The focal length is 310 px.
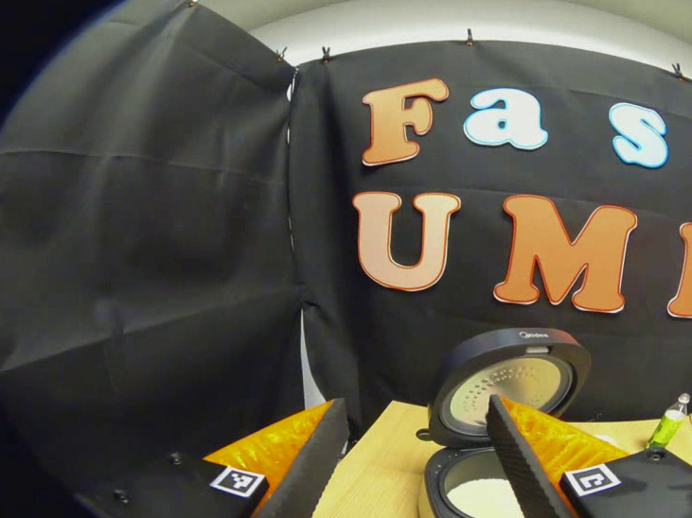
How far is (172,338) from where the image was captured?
1.981 feet

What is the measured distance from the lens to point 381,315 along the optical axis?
94.5cm

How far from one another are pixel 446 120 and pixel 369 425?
132.8 centimetres

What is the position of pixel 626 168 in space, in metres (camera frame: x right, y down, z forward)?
(0.715, -0.300, 0.506)

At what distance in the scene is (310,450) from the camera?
9.6cm

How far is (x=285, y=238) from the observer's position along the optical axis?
1.03 metres

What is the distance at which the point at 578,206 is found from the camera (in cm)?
59.1

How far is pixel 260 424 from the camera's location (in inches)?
32.51

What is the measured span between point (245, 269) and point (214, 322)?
202mm

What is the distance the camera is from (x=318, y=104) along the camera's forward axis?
1.00 meters

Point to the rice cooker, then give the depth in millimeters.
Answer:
[469, 497], 322 millimeters

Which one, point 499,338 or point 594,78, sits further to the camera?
point 594,78

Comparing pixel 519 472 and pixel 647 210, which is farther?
pixel 647 210

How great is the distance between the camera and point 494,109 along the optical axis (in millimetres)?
691

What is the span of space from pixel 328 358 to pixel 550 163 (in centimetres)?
104.6

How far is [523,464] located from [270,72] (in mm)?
1252

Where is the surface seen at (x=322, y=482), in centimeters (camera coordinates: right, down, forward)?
(-1.8, 10.7, 9.6)

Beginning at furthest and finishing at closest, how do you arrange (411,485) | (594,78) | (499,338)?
1. (594,78)
2. (411,485)
3. (499,338)
